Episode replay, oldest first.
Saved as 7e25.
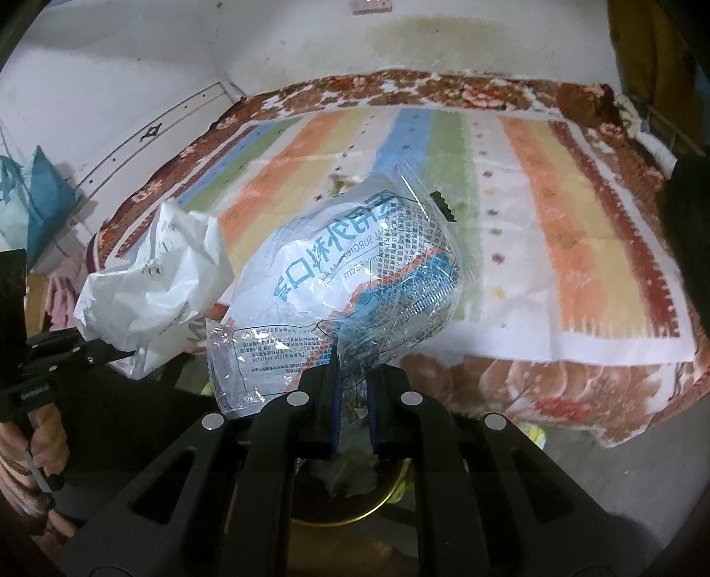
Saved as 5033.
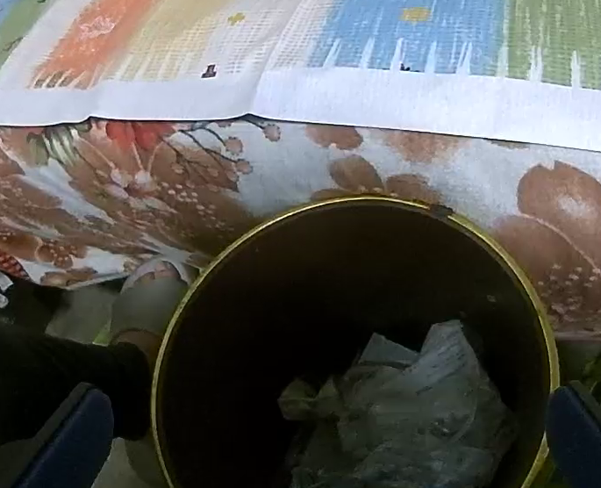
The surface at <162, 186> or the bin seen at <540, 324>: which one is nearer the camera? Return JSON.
{"value": "bin seen at <540, 324>"}
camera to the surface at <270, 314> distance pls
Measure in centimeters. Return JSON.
{"value_cm": 41.6}
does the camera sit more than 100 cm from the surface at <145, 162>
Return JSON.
{"value": false}
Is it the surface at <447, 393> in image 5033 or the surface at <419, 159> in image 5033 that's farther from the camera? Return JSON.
{"value": "surface at <447, 393> in image 5033"}
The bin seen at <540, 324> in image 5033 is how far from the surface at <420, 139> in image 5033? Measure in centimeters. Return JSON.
{"value_cm": 12.5}
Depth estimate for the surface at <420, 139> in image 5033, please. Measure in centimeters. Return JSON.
{"value_cm": 30.2}
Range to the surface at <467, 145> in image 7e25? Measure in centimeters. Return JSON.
{"value_cm": 57.4}
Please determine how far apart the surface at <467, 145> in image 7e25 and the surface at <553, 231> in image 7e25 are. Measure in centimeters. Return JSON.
{"value_cm": 33.8}
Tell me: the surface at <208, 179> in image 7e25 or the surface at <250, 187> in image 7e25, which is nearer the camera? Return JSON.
{"value": "surface at <250, 187> in image 7e25"}
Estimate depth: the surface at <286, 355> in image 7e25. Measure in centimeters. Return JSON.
{"value_cm": 12.7}
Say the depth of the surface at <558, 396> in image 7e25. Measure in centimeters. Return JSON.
{"value_cm": 26.4}
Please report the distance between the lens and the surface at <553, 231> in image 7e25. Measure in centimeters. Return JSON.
{"value_cm": 36.6}
